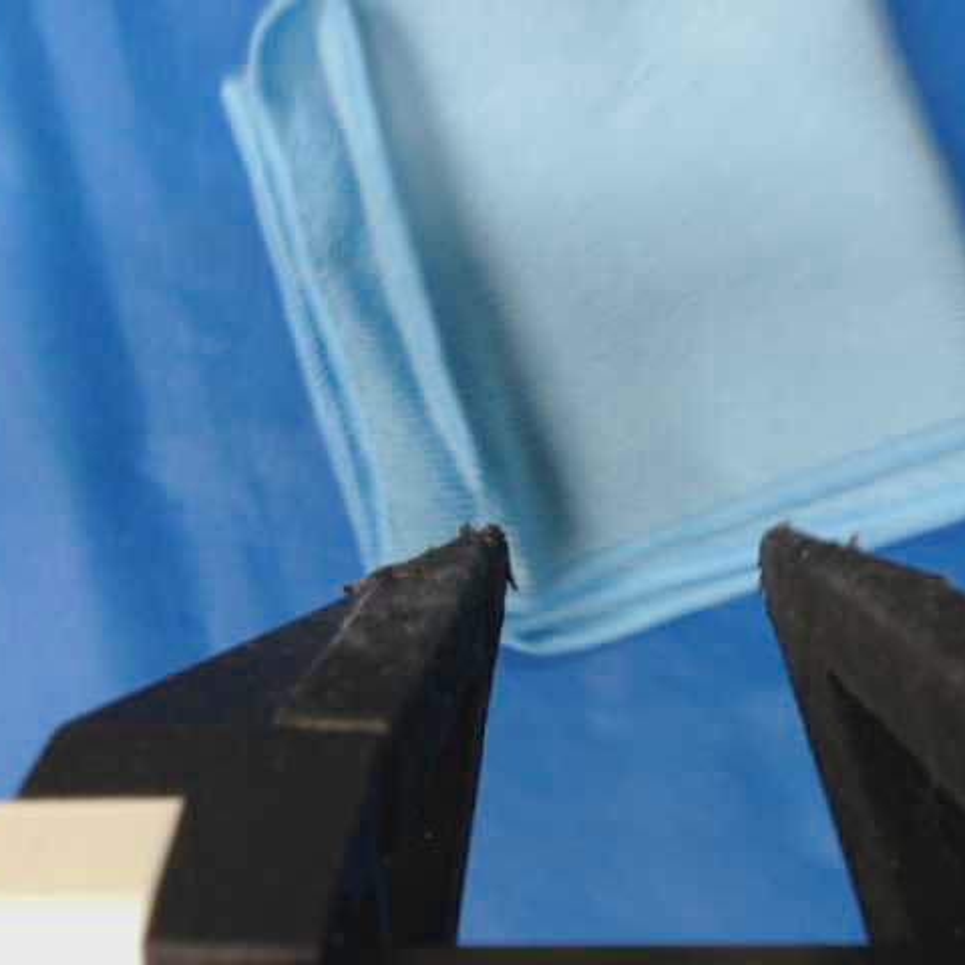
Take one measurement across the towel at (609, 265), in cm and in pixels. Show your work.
True span ≈ 14.6 cm
Edge pixels: (302, 368), (935, 157)
Span in pixels = √((935 - 302)² + (368 - 157)²) = 667 px
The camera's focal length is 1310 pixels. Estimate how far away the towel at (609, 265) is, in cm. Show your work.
Depth = focal length × true span / span in pixels = 1310 × 14.6 / 667 = 28.7 cm
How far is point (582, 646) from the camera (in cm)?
27.9
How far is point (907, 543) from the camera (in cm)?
28.2
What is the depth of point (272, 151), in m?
0.284
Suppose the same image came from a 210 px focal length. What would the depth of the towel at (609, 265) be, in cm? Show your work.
Depth = focal length × true span / span in pixels = 210 × 14.6 / 667 = 4.6 cm
